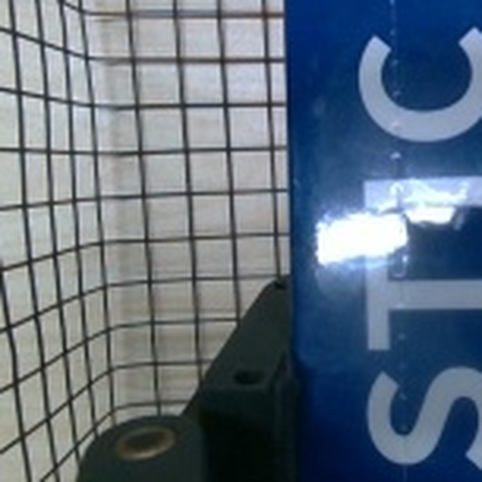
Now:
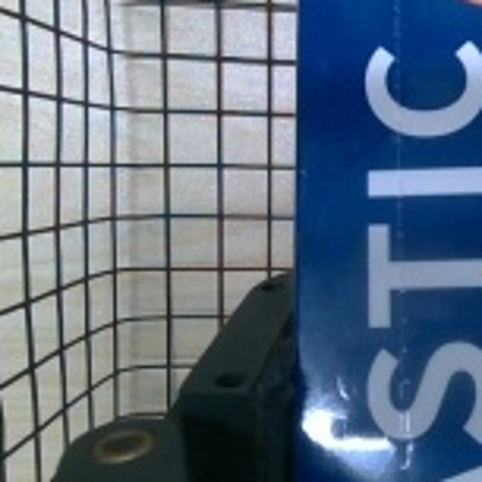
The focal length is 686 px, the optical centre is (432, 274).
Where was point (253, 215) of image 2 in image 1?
[217, 190]
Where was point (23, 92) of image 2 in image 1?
[18, 94]
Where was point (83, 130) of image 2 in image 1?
[71, 126]
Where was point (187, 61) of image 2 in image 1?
[154, 63]
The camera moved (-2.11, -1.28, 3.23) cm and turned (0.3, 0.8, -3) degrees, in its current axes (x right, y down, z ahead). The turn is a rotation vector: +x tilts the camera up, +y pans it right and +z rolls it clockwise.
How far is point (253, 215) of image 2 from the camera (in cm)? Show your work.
In image 1: (217, 190)
Lens distortion: small
Corrected for the turn = (217, 190) rotated by (-0.3, -0.8, 3) degrees = (211, 182)
Disparity in x = 211 - 253 = -42 px
Pixels from centre = 211 - 432 = -221 px
Depth = (focal length * move right - pixels from centre * move ahead) / disparity = (686 * (-2.11) - (-221) * 3.23) / (-42) = (-1447.46 - (-713.83)) / (-42) = -733.63 / (-42) = 17.5 cm
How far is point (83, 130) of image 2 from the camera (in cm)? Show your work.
In image 1: (71, 126)
Lens distortion: small
Corrected for the turn = (71, 126) rotated by (-0.3, -0.8, 3) degrees = (67, 110)
Disparity in y = 110 - 130 = -20 px
Pixels from centre = 110 - 274 = -164 px
Depth = (focal length * move down - pixels from centre * move ahead) / disparity = (686 * (-1.28) - (-164) * 3.23) / (-20) = (-878.08 - (-529.72)) / (-20) = -348.36 / (-20) = 17.4 cm
